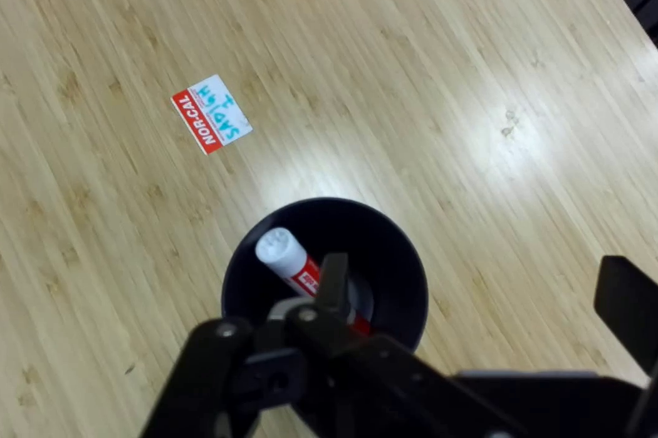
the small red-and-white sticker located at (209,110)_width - 37 mm.
